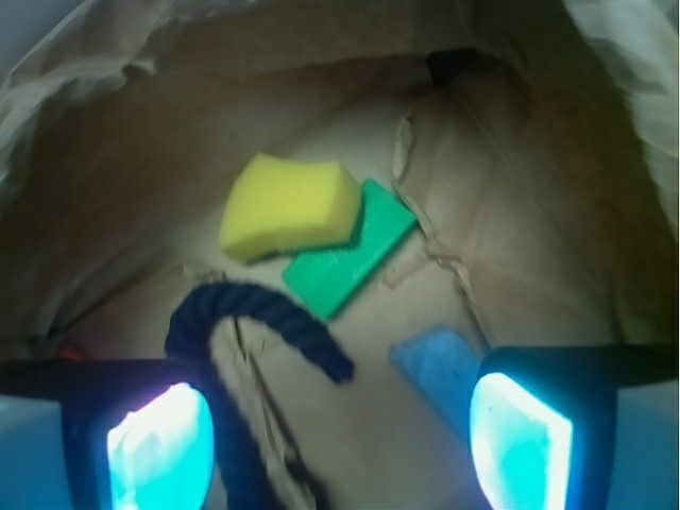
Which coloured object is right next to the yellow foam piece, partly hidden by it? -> the green block
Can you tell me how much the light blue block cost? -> No, I can't tell what the light blue block cost from a photo.
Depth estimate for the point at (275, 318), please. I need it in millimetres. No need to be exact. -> 155mm
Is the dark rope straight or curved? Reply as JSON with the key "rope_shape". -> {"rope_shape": "curved"}
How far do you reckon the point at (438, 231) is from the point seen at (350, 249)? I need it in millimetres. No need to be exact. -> 42mm
